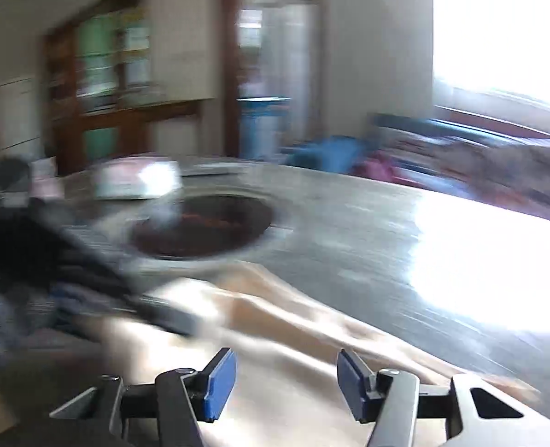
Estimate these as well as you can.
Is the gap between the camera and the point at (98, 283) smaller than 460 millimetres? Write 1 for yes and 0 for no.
1
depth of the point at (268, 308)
267 millimetres
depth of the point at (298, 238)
437 millimetres
